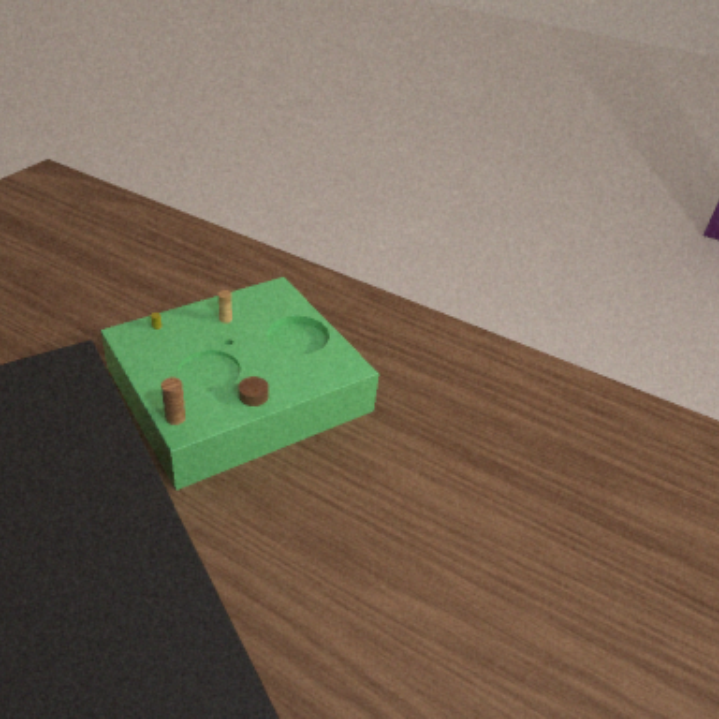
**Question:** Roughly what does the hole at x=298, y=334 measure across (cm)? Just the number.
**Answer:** 5

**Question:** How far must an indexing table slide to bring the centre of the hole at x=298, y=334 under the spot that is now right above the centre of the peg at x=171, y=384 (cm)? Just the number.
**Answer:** 12

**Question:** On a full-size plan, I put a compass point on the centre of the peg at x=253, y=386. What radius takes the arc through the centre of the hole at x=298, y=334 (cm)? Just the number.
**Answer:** 7

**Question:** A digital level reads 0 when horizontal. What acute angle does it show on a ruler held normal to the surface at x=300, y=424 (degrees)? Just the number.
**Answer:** 0

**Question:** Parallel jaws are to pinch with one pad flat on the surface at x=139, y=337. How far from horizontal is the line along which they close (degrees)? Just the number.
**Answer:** 90

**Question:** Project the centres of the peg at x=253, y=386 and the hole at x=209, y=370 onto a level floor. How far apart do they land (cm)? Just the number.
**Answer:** 4

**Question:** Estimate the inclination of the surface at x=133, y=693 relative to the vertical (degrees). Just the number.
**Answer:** 90

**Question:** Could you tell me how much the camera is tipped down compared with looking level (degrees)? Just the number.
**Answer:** 40

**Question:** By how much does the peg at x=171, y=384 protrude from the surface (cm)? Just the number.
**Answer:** 3

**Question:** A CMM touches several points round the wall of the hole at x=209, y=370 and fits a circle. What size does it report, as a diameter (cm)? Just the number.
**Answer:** 4

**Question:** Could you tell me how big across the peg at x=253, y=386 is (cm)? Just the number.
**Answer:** 2

